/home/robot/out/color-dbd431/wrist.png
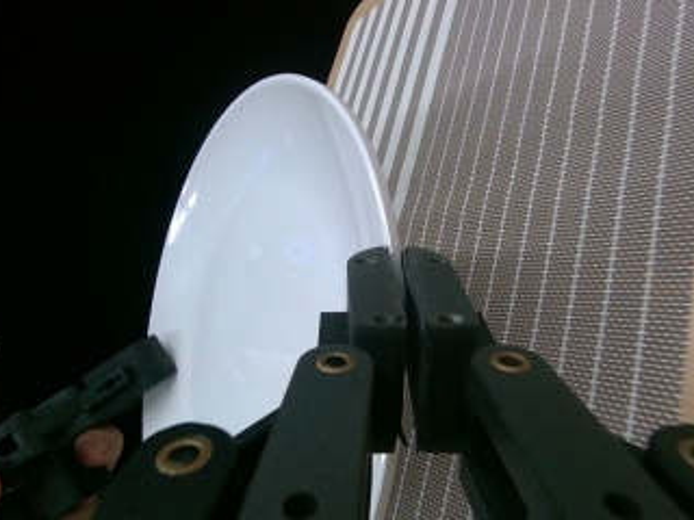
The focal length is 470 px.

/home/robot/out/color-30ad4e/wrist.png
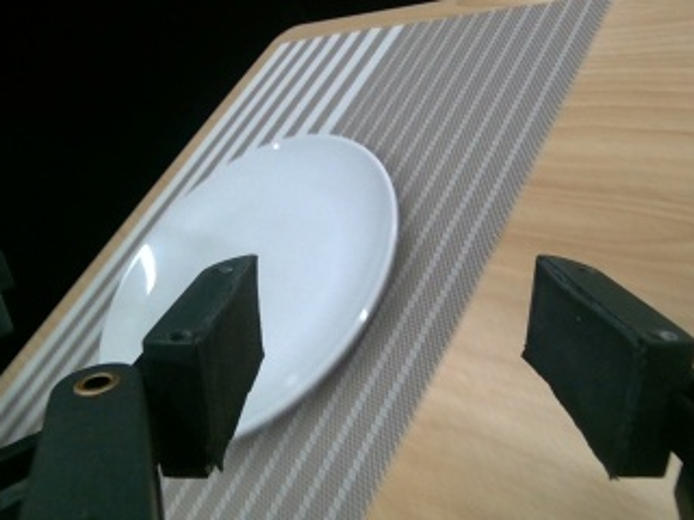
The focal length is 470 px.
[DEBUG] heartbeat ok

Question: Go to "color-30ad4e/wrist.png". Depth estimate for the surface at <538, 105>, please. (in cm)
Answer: 24.5 centimeters

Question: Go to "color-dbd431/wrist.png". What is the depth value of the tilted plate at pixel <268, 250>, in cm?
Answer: 20.5 centimeters

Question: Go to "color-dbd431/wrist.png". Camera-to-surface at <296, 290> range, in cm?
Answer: 18.9 centimeters

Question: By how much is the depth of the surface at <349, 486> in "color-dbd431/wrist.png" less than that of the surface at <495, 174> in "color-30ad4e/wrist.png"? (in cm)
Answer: 18.5 centimeters

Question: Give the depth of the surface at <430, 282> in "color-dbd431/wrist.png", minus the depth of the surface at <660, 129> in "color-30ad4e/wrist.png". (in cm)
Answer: -11.4 centimeters

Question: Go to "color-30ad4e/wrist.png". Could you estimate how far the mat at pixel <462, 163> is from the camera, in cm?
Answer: 24.9 centimeters

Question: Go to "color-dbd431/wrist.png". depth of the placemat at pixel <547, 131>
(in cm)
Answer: 20.0 centimeters

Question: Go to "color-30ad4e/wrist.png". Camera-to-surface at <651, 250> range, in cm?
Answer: 17.7 centimeters

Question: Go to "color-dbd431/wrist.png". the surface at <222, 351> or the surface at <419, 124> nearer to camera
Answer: The surface at <222, 351>

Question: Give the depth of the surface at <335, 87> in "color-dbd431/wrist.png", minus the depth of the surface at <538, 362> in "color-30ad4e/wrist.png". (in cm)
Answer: 30.5 centimeters

